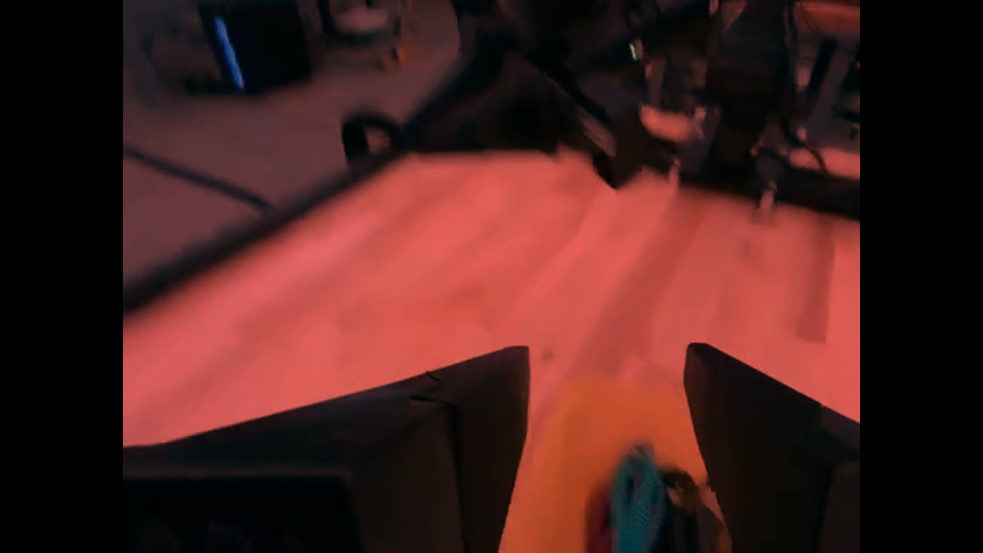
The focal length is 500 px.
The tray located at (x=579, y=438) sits 18.4 centimetres from the gripper's fingertips.
